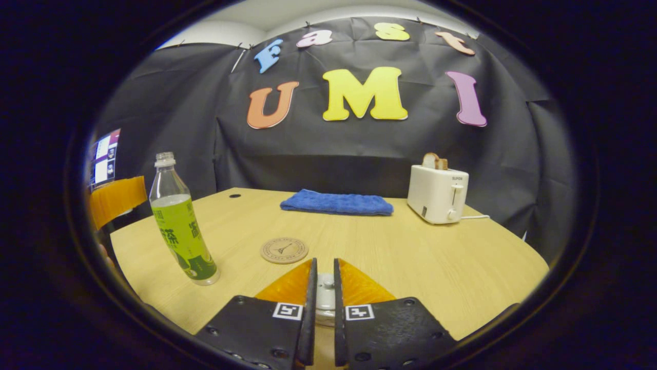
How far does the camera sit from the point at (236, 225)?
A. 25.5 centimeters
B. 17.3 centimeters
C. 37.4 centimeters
C.
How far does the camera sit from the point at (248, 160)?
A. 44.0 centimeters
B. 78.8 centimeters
B.
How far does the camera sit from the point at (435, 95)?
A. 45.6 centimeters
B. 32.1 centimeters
A.
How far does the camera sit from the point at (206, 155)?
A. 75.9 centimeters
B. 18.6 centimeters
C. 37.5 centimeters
A.
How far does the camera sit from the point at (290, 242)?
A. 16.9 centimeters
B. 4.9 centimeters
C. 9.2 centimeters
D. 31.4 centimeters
D.
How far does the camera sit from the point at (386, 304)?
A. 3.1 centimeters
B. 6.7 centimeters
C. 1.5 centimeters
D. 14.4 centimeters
B.
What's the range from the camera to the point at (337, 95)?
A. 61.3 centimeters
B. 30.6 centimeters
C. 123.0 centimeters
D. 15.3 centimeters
A.
